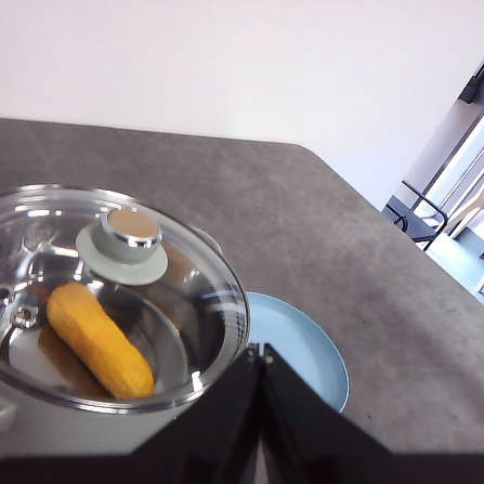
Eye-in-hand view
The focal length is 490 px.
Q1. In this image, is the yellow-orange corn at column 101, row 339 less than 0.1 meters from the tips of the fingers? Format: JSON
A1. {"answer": false}

